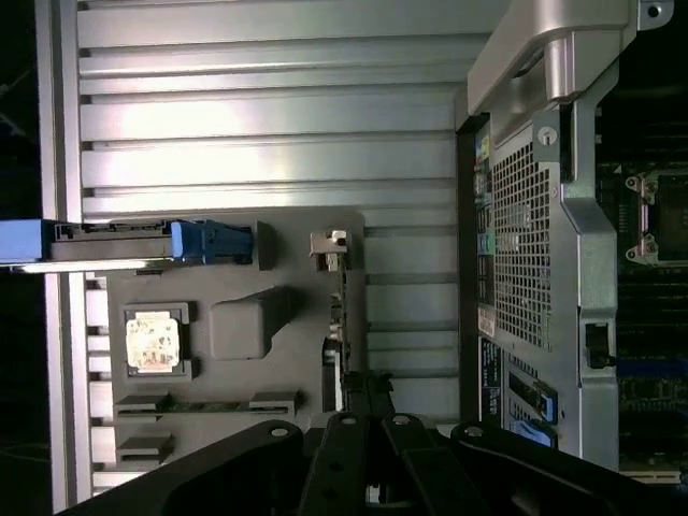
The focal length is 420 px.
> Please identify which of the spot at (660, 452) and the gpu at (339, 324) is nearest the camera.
gpu at (339, 324)
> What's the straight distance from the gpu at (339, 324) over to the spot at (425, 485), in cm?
20.1
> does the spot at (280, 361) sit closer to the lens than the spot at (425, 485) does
No
